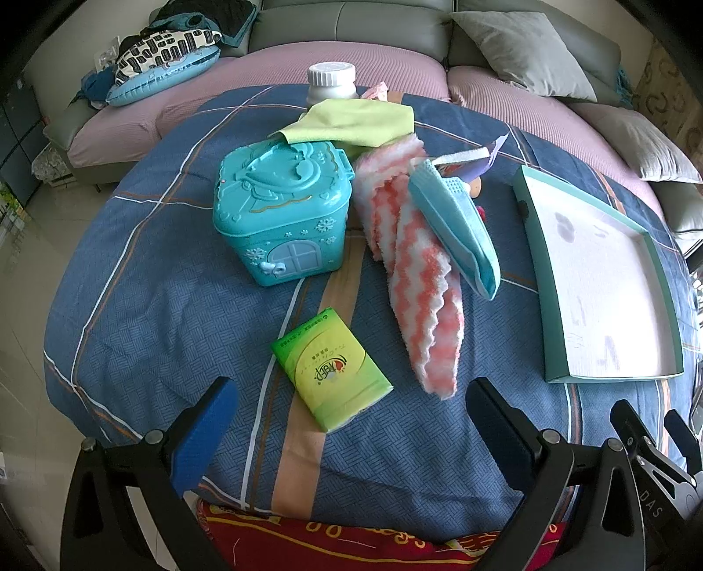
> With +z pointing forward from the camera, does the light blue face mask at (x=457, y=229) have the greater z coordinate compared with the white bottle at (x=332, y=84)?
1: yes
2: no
2
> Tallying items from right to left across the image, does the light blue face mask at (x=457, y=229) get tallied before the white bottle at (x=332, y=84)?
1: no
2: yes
2
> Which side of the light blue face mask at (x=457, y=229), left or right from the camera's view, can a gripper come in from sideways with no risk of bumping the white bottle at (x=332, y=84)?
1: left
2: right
2
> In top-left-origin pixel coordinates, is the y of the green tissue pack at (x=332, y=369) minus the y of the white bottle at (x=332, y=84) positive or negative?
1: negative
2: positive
2
